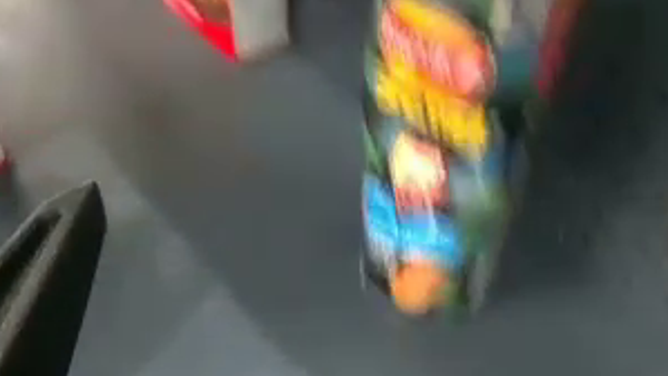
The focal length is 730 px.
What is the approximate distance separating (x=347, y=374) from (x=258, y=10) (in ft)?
0.776

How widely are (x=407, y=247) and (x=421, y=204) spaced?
30 millimetres

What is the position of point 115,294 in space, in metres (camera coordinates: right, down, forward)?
(-0.115, 0.056, 0.385)

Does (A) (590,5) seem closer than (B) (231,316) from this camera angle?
Yes

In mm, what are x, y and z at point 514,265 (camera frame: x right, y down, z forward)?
(101, 43, 408)

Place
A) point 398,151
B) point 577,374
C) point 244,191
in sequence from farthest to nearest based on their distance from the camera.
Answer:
point 244,191 > point 577,374 > point 398,151

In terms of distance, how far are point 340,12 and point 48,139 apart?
0.647 ft

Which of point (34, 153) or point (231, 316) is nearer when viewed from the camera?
point (231, 316)

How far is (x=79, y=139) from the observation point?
46.2 cm

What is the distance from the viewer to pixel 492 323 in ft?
1.252

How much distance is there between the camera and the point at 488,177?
28.8cm

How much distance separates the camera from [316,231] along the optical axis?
42.0 cm

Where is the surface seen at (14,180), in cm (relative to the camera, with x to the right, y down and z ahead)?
(-18.9, -0.4, 43.6)

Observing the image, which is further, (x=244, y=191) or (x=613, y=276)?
(x=244, y=191)

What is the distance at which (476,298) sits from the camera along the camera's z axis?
14.26 inches

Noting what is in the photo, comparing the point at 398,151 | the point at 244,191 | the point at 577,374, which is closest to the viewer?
the point at 398,151

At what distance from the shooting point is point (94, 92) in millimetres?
492

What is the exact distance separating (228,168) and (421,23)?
23.2 cm

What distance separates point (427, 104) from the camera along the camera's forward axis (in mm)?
266

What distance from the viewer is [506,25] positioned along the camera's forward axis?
9.21 inches

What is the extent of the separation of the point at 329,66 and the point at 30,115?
19.5 centimetres

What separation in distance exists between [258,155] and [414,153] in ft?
0.624

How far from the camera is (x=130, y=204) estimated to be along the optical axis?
0.427 meters
